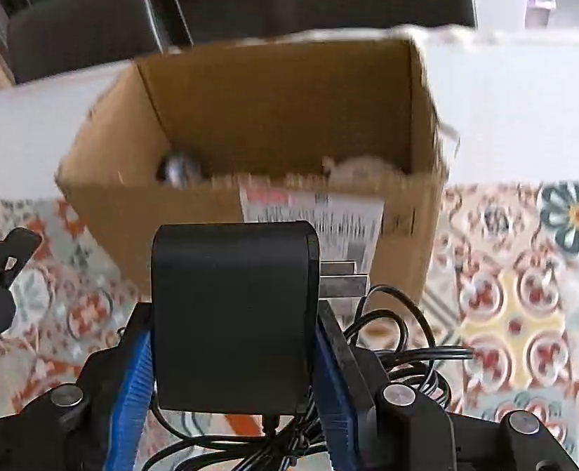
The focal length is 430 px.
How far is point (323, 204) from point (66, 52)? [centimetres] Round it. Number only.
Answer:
71
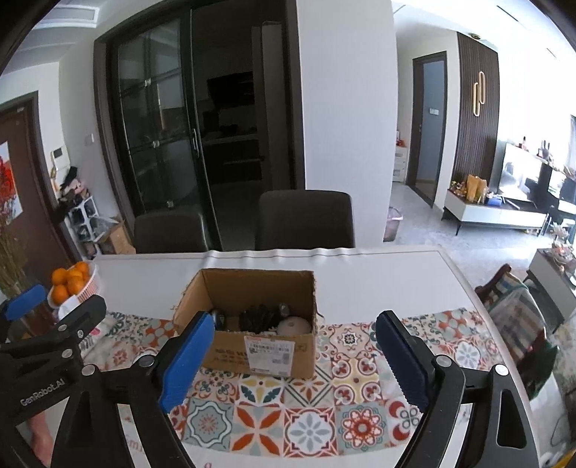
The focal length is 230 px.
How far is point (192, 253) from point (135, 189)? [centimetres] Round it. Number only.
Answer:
133
